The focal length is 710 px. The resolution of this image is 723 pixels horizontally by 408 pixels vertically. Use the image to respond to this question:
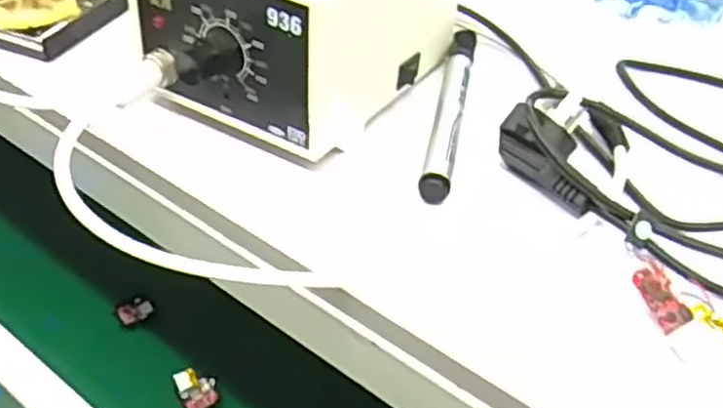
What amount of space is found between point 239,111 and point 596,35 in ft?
0.73

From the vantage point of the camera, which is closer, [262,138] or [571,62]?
[262,138]

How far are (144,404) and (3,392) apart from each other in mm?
146

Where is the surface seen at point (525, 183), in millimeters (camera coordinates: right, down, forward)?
(79, -10, 341)

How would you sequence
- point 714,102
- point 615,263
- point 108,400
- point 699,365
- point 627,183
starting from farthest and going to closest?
point 108,400, point 714,102, point 627,183, point 615,263, point 699,365

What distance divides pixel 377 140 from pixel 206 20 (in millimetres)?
101

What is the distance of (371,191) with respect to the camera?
1.110 ft

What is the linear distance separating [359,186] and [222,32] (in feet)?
0.31

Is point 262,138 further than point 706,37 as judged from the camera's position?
No

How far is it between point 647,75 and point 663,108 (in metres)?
0.03

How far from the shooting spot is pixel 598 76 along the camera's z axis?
40.6 centimetres

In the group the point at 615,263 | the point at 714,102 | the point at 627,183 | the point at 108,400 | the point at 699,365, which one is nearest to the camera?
the point at 699,365

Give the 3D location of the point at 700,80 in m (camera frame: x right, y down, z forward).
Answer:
(0.191, -0.070, 0.402)

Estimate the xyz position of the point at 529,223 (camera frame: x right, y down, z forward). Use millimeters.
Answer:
(77, 9, 324)

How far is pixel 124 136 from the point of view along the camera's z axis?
0.33 metres

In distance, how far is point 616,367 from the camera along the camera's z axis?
0.876 ft

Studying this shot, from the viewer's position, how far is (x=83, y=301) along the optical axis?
81.2cm

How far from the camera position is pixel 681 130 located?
378 millimetres

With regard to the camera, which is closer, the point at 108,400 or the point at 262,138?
the point at 262,138

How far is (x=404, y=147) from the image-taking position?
0.36 metres

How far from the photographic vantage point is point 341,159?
13.80 inches

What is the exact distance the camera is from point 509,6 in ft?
1.41

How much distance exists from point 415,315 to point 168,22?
0.602 ft
